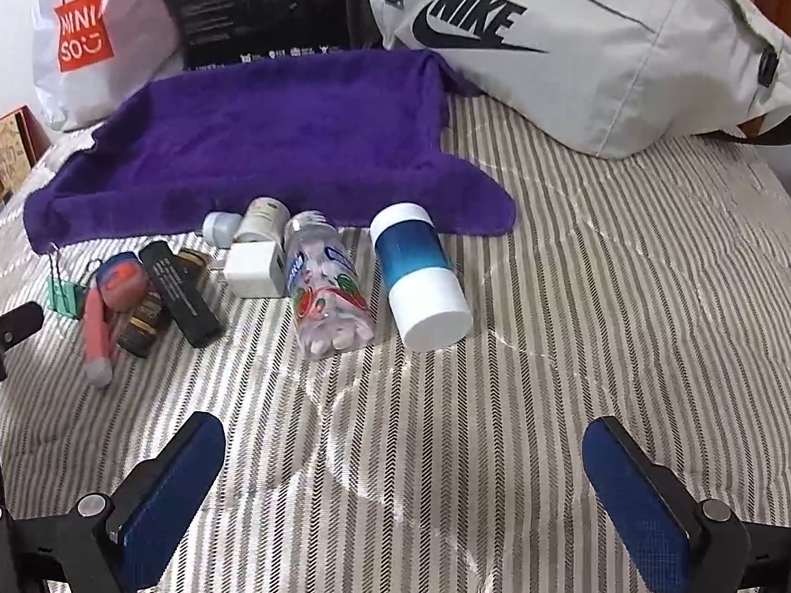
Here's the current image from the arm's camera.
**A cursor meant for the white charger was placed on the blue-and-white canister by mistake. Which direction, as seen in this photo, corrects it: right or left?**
Left

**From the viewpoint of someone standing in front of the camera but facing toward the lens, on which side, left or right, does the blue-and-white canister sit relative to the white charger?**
Left

